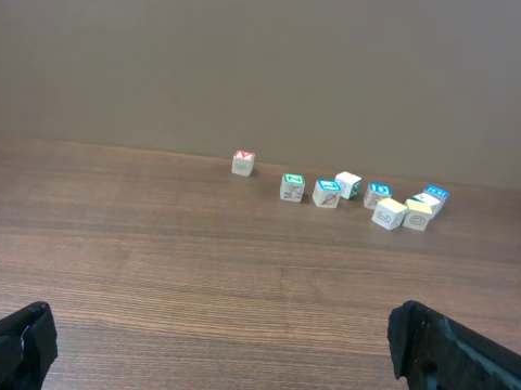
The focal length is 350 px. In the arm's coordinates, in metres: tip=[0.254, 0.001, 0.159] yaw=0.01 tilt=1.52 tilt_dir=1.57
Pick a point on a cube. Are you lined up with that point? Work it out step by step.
Cube: at (391, 210)
Spot straight below the gripper: below the image
Error right in the image ~ 0.237 m
Error up in the image ~ 0.338 m
Image right, in the arm's axes = (cos(yaw), sin(yaw)) = (cos(0.01), sin(0.01)) = (1.000, 0.010)
Image up, in the arm's axes = (-sin(yaw), cos(yaw)) = (-0.010, 1.000)
Move = error right * image right + error up * image up = 0.237 * (1.000, 0.010) + 0.338 * (-0.010, 1.000) = (0.234, 0.340) m
Goal = tip + move = (0.254, 0.001) + (0.234, 0.340) = (0.488, 0.341) m
Length of the move = sqrt(0.234**2 + 0.340**2) = 0.413 m
Lined up (within 0.02 m)? 0.413 >= 0.02, so no
